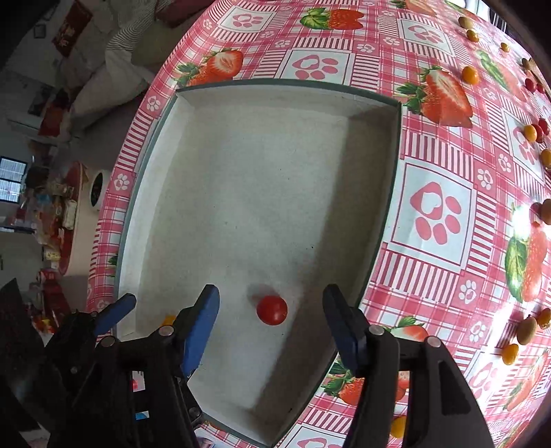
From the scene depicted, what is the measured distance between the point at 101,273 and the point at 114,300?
0.121 feet

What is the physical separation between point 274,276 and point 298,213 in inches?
1.94

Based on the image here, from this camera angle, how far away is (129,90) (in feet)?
2.876

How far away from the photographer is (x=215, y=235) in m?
0.173

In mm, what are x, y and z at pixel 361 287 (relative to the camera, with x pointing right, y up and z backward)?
(50, -29, -107)

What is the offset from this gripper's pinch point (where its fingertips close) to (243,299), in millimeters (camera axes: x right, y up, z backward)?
(-22, -14, -32)

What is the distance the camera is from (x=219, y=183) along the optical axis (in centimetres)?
17.7

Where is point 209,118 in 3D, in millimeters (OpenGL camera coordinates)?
(-62, 120, -188)

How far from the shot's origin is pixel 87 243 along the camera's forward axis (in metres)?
0.825

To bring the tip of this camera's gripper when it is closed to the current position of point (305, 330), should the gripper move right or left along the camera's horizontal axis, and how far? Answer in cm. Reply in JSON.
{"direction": "right", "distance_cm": 2.5}

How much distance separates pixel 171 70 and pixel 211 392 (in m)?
0.358

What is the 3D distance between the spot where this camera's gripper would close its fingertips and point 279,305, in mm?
18

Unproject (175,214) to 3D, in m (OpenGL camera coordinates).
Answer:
(-0.092, 0.020, -0.191)

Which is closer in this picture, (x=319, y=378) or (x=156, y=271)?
(x=319, y=378)

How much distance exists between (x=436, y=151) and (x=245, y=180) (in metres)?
0.160

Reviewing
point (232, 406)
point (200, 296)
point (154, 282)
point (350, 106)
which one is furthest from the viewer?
point (154, 282)

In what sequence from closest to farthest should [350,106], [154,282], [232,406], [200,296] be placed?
[200,296]
[350,106]
[232,406]
[154,282]

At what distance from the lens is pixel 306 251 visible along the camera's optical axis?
0.148 meters

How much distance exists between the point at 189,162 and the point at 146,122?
7.8cm

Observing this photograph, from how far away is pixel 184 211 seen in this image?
18.8 cm

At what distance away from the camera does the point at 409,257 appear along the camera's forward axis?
125mm

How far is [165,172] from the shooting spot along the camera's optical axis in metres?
0.200

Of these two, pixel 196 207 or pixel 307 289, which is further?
pixel 196 207

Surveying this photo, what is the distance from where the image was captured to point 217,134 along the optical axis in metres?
0.183

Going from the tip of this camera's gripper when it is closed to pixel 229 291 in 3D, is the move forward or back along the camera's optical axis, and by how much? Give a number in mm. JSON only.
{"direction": "forward", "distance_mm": 36}

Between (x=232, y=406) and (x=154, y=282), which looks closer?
(x=232, y=406)

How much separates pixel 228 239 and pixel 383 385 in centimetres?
14.7
